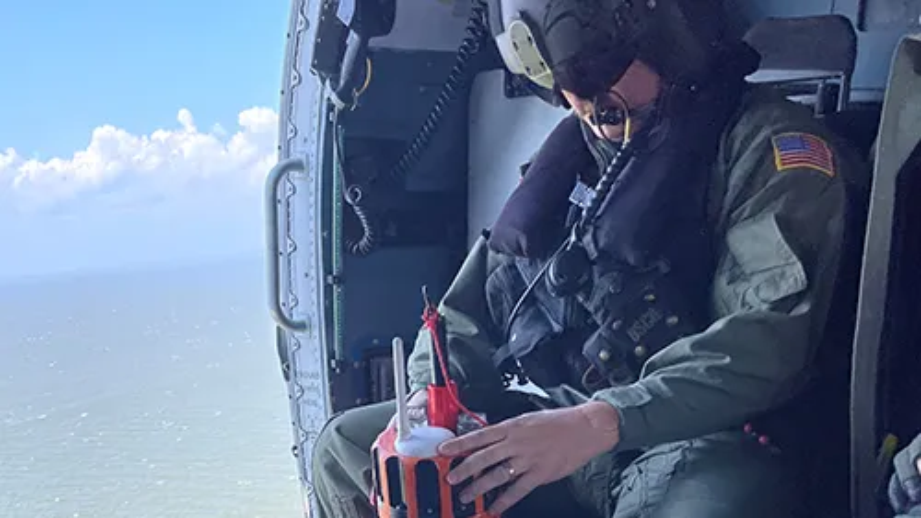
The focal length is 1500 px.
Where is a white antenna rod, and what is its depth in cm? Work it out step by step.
Location: (400, 391)
Endpoints: (398, 338), (402, 439)
Size in the image = sqrt((402 - 398)^2 + (439 - 338)^2) = 101 px
Real size: about 10.4 cm
Depth = focal length * real size / size in the image = 1500 * 10.4 / 101 = 154.5 cm
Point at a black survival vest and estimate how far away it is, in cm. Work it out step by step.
Location: (619, 251)
Endpoints: (531, 376), (734, 74)
Size in the image = sqrt((734 - 531)^2 + (376 - 74)^2) = 364 px
Real size: about 42.2 cm
Depth = focal length * real size / size in the image = 1500 * 42.2 / 364 = 173.9 cm
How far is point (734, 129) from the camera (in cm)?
173.4
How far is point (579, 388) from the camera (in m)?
1.90
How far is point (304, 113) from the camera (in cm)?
256.9
